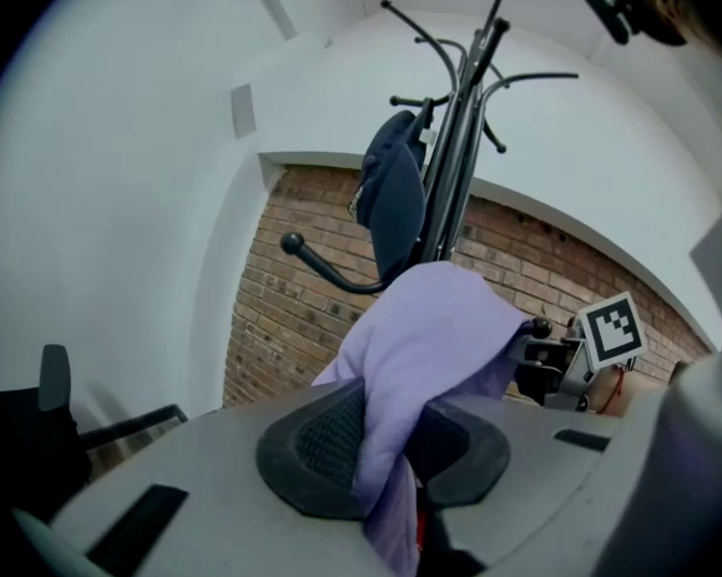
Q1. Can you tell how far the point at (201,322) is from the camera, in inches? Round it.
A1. Roughly 26 in

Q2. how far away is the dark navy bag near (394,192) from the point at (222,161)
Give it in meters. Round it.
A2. Roughly 0.88 m

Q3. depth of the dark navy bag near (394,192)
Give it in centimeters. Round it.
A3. Roughly 17 cm

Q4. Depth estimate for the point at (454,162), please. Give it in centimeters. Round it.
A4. Roughly 18 cm

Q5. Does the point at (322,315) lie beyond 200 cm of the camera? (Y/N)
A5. N

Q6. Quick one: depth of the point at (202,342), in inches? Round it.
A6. Roughly 27 in

